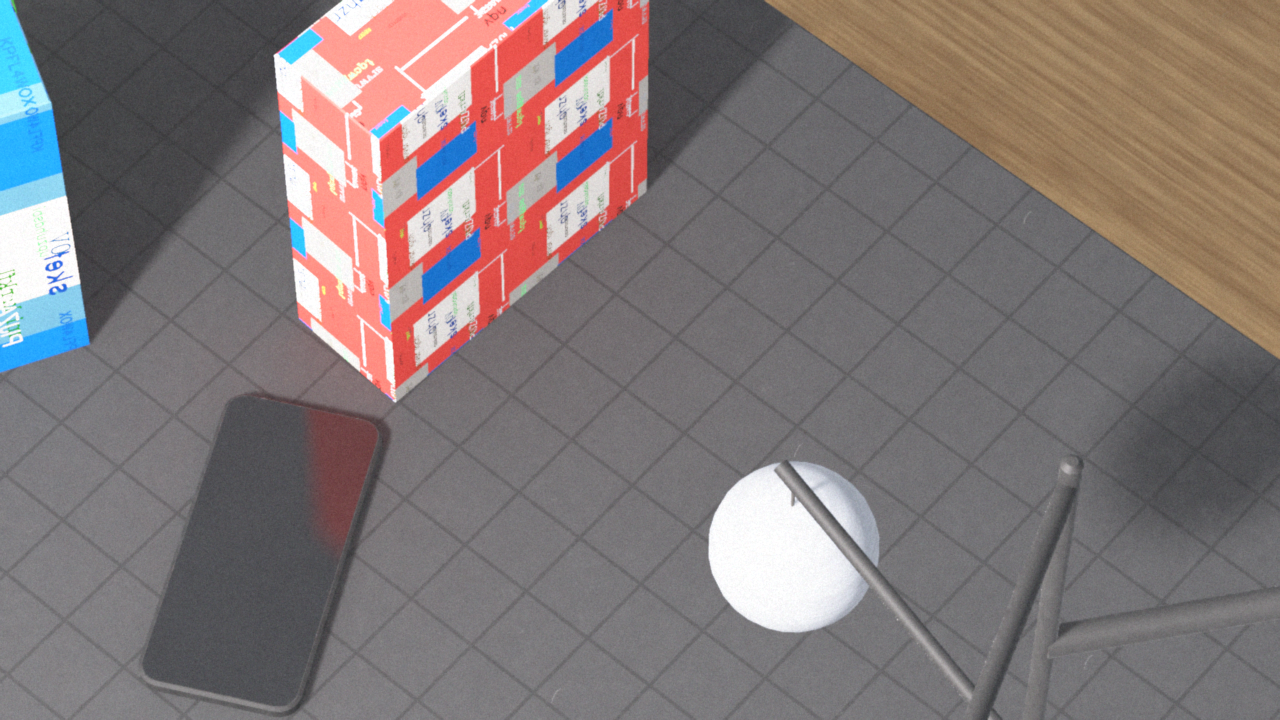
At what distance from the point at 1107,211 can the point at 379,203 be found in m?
1.282

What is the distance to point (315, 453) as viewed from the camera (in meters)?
2.326

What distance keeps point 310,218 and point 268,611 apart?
0.174 metres

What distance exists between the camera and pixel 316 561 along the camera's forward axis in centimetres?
229.7

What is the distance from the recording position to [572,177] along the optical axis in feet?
7.673

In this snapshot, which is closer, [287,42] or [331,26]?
[331,26]

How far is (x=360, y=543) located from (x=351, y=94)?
0.760 ft

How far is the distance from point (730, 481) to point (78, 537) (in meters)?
0.292

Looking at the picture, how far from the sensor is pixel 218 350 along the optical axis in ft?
7.756

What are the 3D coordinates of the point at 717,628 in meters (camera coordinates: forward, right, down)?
(2.290, 0.034, 0.118)

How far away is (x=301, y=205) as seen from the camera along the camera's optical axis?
7.484ft

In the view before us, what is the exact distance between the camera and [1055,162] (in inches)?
135.62

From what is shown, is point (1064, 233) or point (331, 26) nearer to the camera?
point (331, 26)

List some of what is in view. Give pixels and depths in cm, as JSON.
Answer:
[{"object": "phone", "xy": [261, 556], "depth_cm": 229.8}, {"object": "box", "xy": [452, 163], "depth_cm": 223.7}]

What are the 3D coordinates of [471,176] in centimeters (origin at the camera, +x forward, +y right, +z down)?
(225.9, -7.3, -8.0)

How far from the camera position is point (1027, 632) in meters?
2.289

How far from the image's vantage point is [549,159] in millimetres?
2308

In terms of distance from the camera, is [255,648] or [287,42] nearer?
[255,648]
